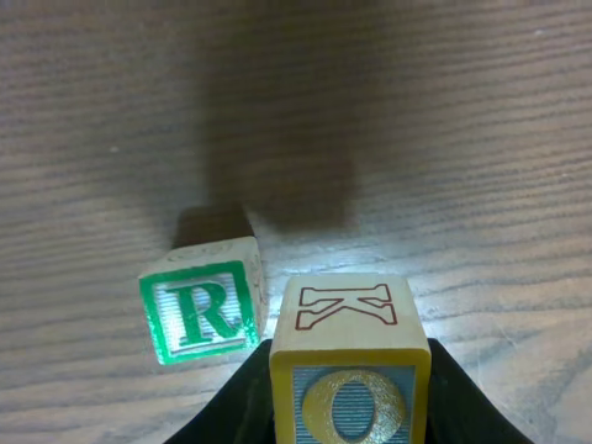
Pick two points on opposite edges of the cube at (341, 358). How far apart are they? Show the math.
Actual span ≈ 2.9 cm
Opposite edges: (270, 359), (430, 357)
Apparent span = √((430 − 270)² + (359 − 357)²) = 160 px
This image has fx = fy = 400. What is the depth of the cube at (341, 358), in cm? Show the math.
Depth = focal length × actual span ÷ apparent span = 400 × 2.9 ÷ 160 = 7.2 cm
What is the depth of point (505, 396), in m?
0.164
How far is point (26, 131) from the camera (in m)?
0.129
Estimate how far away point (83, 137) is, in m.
0.131
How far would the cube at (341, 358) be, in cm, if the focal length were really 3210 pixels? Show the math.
Depth = focal length × actual span ÷ apparent span = 3210 × 2.9 ÷ 160 = 58.2 cm
